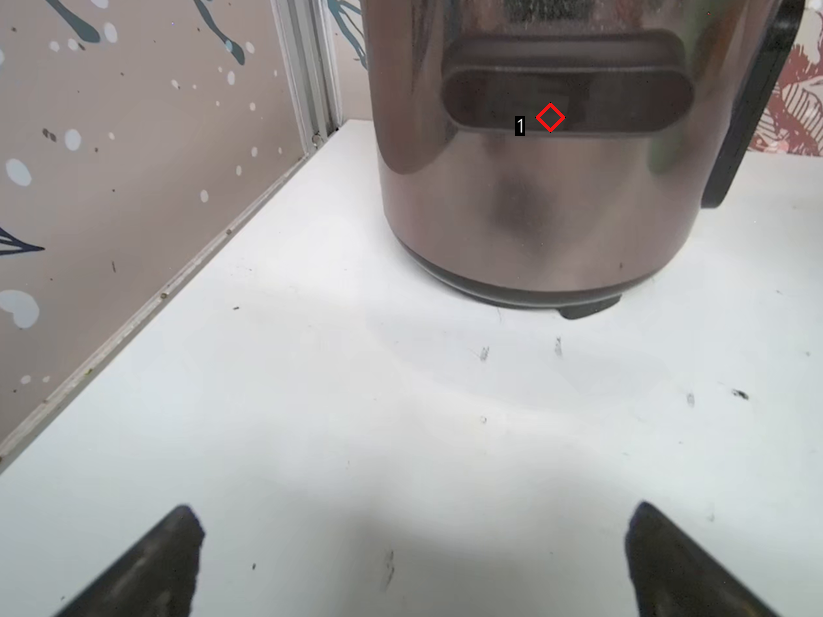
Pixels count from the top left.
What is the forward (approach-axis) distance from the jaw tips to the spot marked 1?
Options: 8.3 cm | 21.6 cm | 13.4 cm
8.3 cm
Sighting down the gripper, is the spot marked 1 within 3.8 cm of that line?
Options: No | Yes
No
